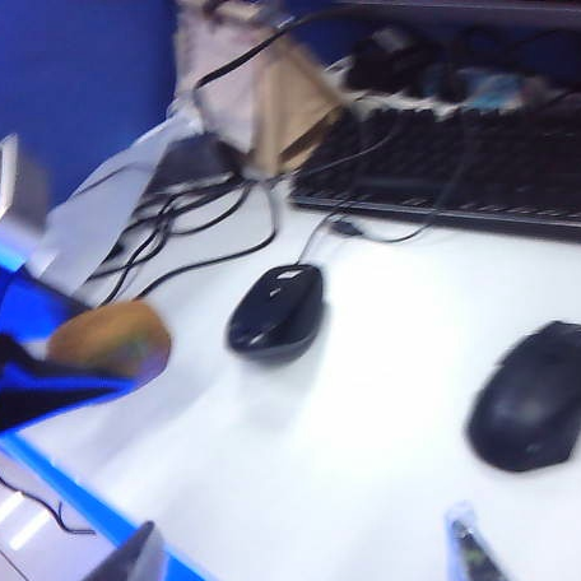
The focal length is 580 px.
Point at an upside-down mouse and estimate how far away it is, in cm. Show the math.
Position in the image: (277, 310)
Endpoints: (246, 294), (319, 331)
Size in pixels = √((319 - 246)² + (331 - 294)²) = 82 px
Real size ≈ 6.3 cm
Distance from the camera = focal length · real size / size in pixels = 580 · 6.3 / 82 = 44.6 cm
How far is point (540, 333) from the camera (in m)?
0.379
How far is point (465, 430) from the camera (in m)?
0.361
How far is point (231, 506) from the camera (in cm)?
36.1
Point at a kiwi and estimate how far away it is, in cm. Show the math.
Position in the image: (111, 337)
Endpoints: (104, 372), (117, 300)
Size in pixels = √((117 - 104)² + (372 - 300)²) = 73 px
Real size ≈ 4.3 cm
Distance from the camera = focal length · real size / size in pixels = 580 · 4.3 / 73 = 34.2 cm
